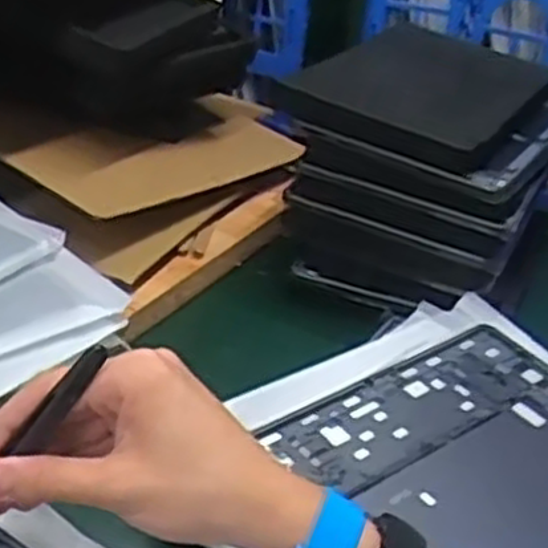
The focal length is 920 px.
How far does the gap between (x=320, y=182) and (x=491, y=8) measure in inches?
12.32

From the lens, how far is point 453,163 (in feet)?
2.12

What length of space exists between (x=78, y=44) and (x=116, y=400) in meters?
0.37

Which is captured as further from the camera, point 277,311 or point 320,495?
point 277,311

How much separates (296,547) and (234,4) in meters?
0.72

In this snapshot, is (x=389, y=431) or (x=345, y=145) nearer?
(x=389, y=431)

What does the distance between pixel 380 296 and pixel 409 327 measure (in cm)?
6.1

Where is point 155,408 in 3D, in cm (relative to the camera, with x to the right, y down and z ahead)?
(-4.8, 5.5, 37.4)

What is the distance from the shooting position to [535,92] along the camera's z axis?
764 mm

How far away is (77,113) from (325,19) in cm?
33.0

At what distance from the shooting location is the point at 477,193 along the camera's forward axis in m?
0.64

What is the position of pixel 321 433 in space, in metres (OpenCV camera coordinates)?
(0.028, 0.094, 0.544)

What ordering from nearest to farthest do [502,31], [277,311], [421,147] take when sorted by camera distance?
1. [421,147]
2. [277,311]
3. [502,31]

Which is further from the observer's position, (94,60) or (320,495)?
(94,60)

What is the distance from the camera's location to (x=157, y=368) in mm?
383

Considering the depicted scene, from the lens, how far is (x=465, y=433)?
1.865ft

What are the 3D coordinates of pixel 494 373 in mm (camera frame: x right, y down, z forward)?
(148, 67, 624)

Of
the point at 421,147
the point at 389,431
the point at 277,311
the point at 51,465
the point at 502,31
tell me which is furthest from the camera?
the point at 502,31

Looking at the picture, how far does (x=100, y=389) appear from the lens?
1.245 ft

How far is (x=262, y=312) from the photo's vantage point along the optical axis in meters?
0.73

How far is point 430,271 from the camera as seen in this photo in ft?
2.25

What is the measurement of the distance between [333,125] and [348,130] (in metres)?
0.01

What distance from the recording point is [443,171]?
647 millimetres
